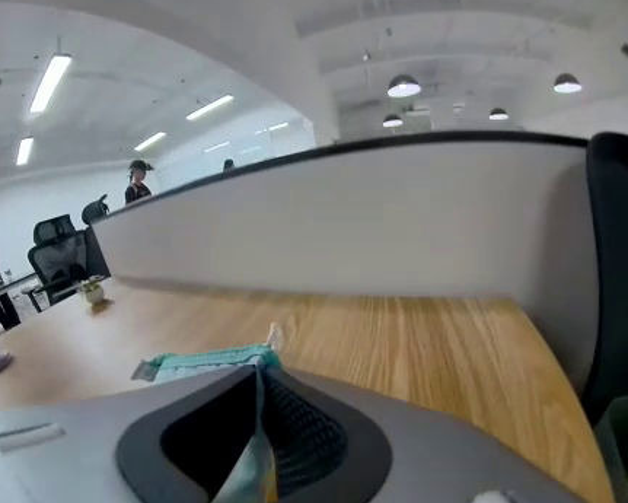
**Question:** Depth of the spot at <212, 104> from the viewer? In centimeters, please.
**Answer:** ~379.4 cm

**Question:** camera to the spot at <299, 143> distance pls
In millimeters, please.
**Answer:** ~4811 mm

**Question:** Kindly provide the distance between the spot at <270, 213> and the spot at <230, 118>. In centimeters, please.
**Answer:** ~555.9 cm

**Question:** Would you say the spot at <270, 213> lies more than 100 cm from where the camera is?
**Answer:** no

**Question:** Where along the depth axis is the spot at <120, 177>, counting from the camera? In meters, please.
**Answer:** ~4.656 m

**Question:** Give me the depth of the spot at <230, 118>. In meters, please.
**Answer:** ~4.602 m

